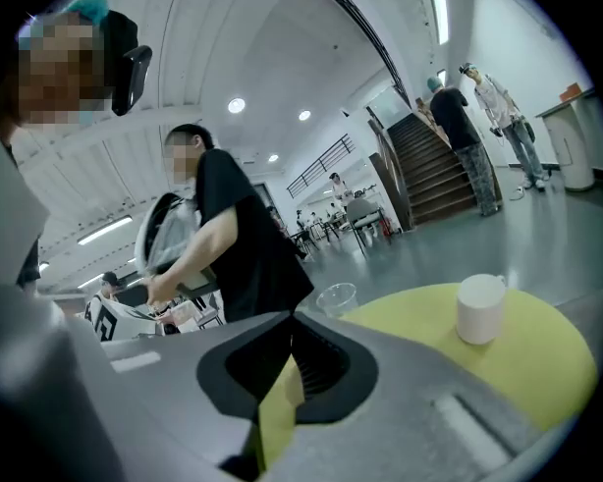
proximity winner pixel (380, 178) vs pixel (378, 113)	pixel (380, 178)
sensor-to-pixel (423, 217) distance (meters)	1.9
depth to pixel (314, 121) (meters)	5.9
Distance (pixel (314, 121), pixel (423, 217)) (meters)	6.7
